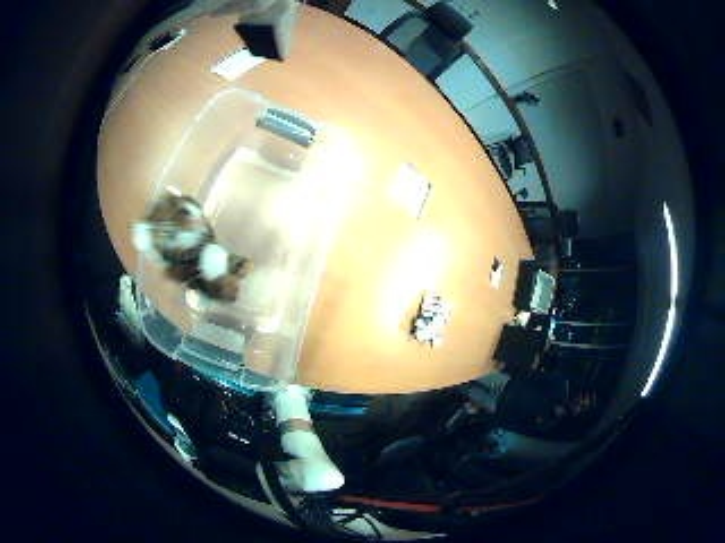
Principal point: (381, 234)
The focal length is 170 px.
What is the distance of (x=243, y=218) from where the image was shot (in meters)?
0.307

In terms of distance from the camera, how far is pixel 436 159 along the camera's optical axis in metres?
0.678

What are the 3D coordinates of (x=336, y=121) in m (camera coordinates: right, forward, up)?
(-0.149, 0.453, 0.341)

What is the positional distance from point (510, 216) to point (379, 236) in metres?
1.208

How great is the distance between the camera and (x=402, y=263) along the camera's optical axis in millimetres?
533

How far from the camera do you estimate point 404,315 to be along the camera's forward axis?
0.519 m

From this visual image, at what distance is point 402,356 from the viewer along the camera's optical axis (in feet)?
1.642

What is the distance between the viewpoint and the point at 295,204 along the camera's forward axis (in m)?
0.371

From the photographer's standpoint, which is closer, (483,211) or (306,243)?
(306,243)

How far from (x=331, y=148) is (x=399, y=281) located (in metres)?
0.422

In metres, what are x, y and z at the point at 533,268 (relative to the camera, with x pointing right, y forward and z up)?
(1.220, 1.064, -0.307)

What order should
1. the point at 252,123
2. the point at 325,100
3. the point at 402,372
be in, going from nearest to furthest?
the point at 252,123 → the point at 325,100 → the point at 402,372

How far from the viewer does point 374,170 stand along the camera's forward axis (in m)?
0.510

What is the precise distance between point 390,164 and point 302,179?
0.970 feet

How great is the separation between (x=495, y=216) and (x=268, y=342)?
3.999 feet

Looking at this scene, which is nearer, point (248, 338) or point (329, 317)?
point (248, 338)

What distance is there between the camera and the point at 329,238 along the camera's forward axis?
0.244 meters

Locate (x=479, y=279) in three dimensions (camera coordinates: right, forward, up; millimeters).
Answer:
(494, 786, -254)

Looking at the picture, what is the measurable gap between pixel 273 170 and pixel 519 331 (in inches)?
62.25

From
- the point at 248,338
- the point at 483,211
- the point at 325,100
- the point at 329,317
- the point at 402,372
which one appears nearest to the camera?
the point at 248,338

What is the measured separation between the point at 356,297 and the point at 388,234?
0.209m

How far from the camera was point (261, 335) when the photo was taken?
0.275 metres

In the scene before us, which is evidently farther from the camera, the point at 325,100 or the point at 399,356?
the point at 399,356
